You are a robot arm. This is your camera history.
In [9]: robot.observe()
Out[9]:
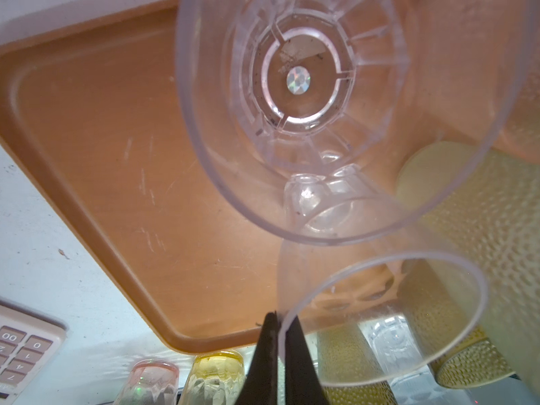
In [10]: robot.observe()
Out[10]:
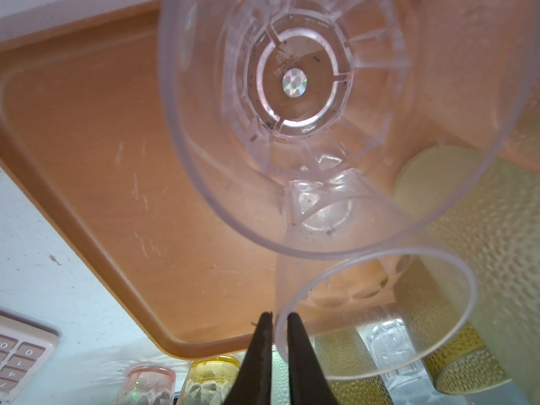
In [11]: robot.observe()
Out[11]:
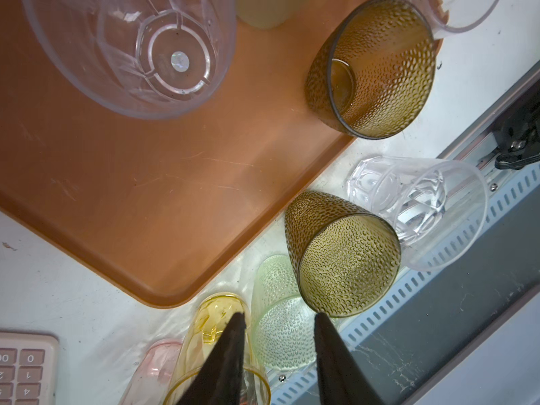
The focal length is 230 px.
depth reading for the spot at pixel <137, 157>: 199 millimetres
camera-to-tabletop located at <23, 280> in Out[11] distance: 218 millimetres
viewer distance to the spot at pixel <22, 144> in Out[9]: 139 millimetres
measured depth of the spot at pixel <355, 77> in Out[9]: 132 millimetres
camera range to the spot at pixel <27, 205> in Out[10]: 162 millimetres
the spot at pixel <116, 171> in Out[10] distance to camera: 149 millimetres
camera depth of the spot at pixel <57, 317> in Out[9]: 228 millimetres
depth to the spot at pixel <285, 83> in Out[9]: 131 millimetres
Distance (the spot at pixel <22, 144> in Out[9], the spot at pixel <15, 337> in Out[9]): 184 millimetres
